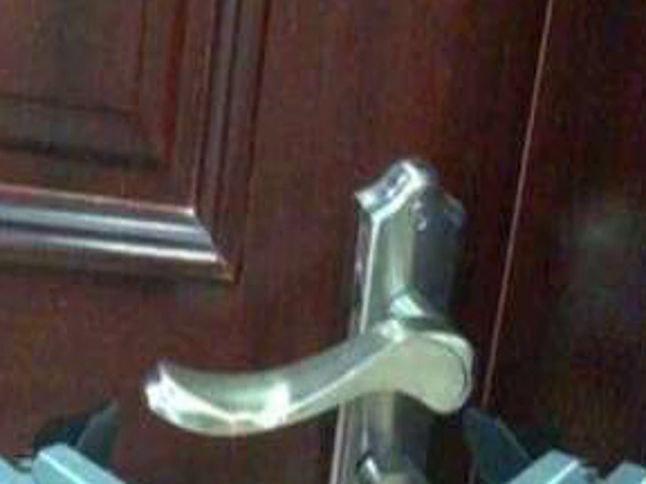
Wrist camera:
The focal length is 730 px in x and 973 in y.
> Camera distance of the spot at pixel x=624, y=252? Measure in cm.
25 cm
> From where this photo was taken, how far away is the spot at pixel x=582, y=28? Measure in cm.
27 cm
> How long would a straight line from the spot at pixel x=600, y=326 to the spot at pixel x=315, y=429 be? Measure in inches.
4 in
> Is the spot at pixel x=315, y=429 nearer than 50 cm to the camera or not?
Yep
